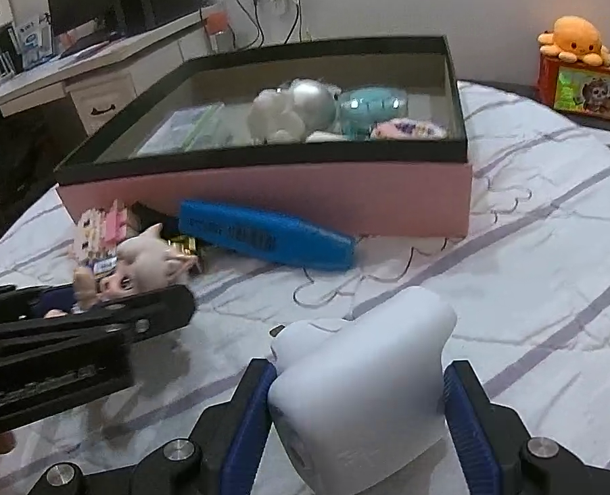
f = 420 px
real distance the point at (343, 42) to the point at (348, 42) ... 0.5 centimetres
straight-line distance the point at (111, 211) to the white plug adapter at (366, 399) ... 22.3 centimetres
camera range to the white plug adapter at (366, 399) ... 9.6 centimetres
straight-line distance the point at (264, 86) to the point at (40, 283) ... 29.2 centimetres
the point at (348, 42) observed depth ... 37.7 centimetres
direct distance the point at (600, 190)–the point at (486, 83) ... 112.4 centimetres
